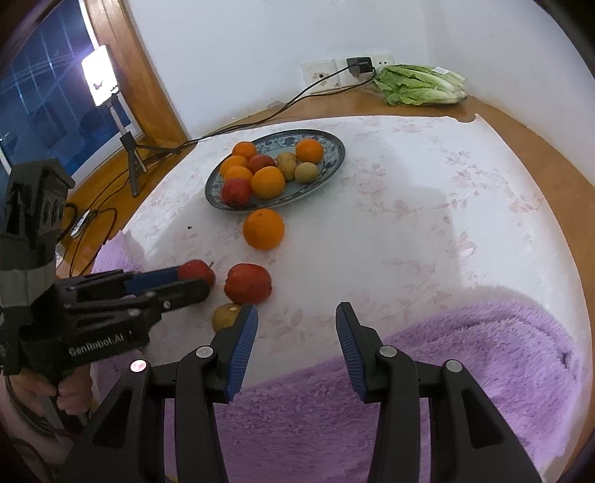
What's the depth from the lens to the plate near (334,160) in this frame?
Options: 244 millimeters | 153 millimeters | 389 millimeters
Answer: 244 millimeters
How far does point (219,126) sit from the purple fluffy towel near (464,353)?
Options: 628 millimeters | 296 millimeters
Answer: 628 millimeters
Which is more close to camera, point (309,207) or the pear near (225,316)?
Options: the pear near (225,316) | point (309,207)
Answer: the pear near (225,316)
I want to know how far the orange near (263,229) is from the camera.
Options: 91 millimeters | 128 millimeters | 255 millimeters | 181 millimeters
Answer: 181 millimeters
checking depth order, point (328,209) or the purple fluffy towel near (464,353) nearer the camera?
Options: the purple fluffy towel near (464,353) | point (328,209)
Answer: the purple fluffy towel near (464,353)
